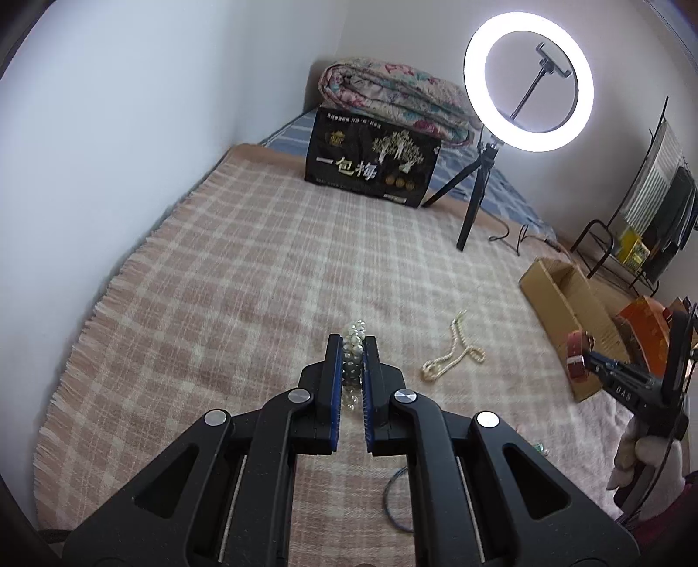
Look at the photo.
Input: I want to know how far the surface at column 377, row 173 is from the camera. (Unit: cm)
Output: Approximately 47.1 cm.
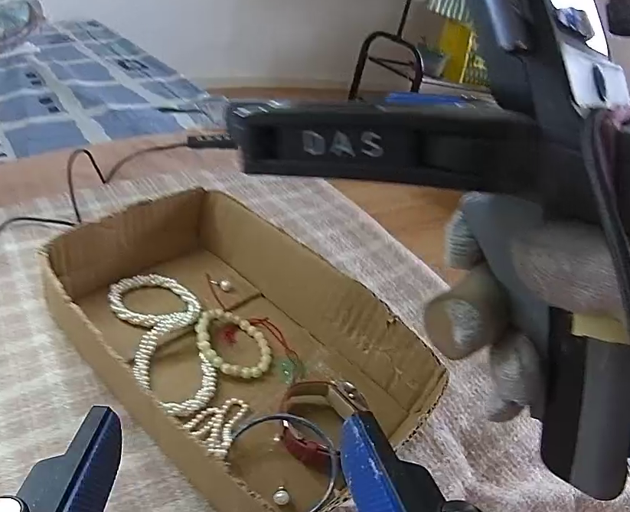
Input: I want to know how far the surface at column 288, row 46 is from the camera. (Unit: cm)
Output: Approximately 193.2 cm.
